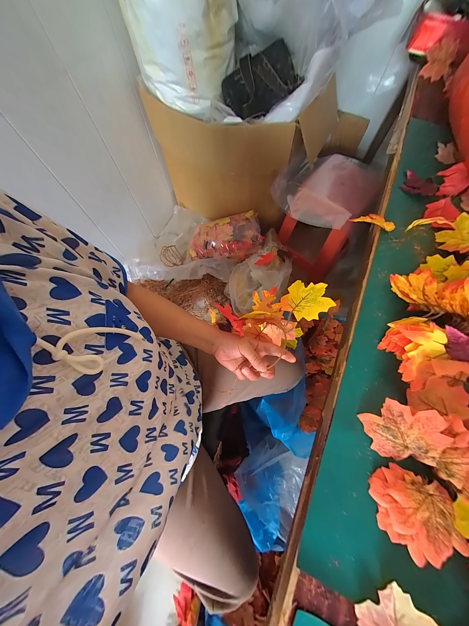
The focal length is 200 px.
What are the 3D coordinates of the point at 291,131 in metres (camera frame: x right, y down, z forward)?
(0.205, -0.646, 0.727)

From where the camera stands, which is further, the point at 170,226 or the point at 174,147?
the point at 170,226

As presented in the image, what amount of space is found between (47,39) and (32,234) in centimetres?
89.1

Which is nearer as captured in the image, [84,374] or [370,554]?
[84,374]

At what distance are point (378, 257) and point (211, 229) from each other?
2.837ft

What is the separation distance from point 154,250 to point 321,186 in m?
0.936

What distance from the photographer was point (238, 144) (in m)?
0.799

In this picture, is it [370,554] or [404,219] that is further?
[404,219]

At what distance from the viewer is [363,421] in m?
0.306

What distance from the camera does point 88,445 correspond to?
0.635 feet

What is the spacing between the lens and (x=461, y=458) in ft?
0.820

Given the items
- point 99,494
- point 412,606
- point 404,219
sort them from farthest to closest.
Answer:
point 404,219 → point 412,606 → point 99,494

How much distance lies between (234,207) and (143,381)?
3.844 ft

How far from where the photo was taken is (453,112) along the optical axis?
498 mm

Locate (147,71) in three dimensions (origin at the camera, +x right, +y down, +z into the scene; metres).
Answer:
(-0.308, -0.851, 0.720)

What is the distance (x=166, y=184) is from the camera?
120.9 cm

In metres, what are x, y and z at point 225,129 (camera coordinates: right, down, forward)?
(-0.032, -0.660, 0.736)

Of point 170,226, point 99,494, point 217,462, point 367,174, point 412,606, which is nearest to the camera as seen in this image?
point 99,494

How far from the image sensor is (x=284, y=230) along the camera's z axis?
106.7 centimetres

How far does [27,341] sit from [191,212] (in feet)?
4.471

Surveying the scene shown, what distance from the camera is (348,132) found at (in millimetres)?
1006

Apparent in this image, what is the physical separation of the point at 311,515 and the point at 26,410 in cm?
34.8

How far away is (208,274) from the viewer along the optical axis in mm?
1183
